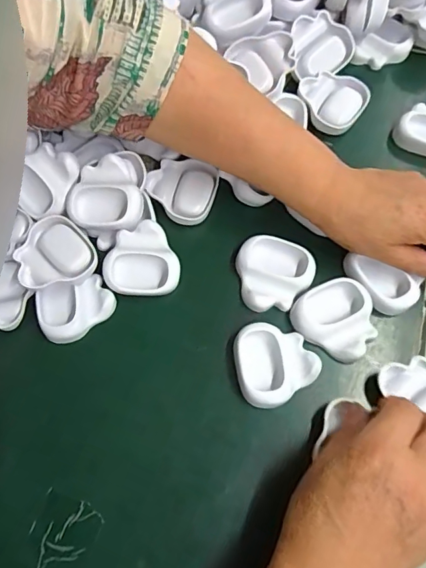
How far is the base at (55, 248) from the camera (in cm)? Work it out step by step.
Opposite edges: (12, 254), (97, 254)
Actual size ≈ 6.9 cm
Size in the image = 97 - 12 = 85 px
Focal length ≈ 460 px
Distance = focal length × actual size / size in the image = 460 × 6.9 / 85 = 37.3 cm
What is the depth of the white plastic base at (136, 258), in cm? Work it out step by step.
Opposite edges: (102, 264), (180, 264)
Actual size ≈ 6.5 cm
Size in the image = 180 - 102 = 78 px
Distance = focal length × actual size / size in the image = 460 × 6.5 / 78 = 38.3 cm
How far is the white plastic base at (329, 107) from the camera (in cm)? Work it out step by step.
Opposite edges: (297, 94), (370, 94)
Actual size ≈ 7.1 cm
Size in the image = 370 - 297 = 73 px
Distance = focal length × actual size / size in the image = 460 × 7.1 / 73 = 44.7 cm
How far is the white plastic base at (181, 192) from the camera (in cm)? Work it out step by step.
Opposite edges: (144, 187), (217, 187)
Actual size ≈ 6.7 cm
Size in the image = 217 - 144 = 73 px
Distance = focal length × actual size / size in the image = 460 × 6.7 / 73 = 42.2 cm
